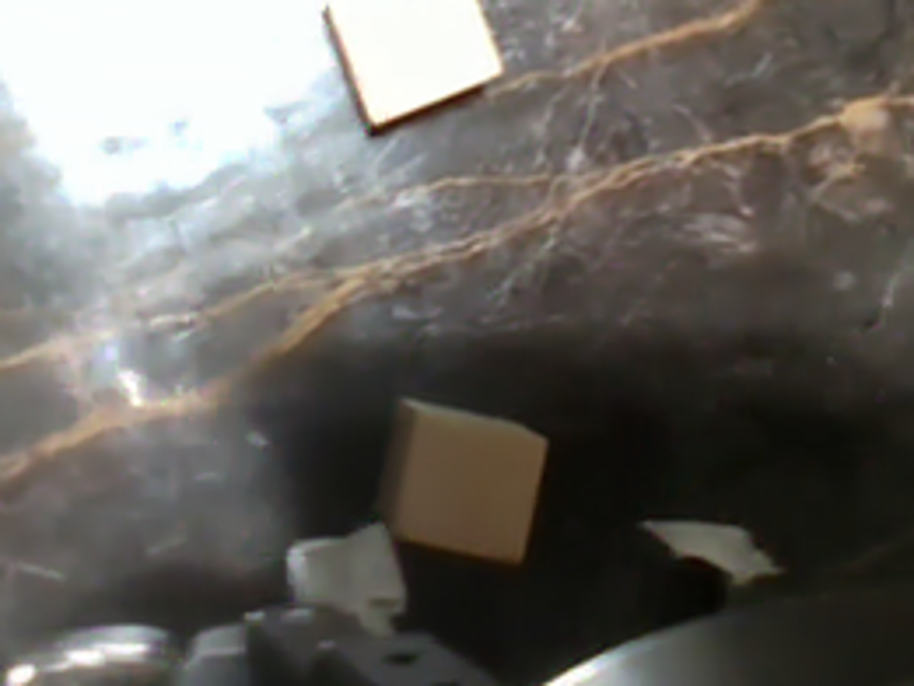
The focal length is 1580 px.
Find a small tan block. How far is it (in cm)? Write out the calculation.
Pixel: (464, 481)
Endpoints: (386, 466), (537, 496)
Span in the image = √((537 - 386)² + (496 - 466)²) = 154 px
Real span ≈ 2.2 cm
Distance = focal length · real span / span in the image = 1580 · 2.2 / 154 = 22.6 cm
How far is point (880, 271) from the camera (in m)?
0.246
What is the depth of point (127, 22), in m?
0.243
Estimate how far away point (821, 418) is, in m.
0.246
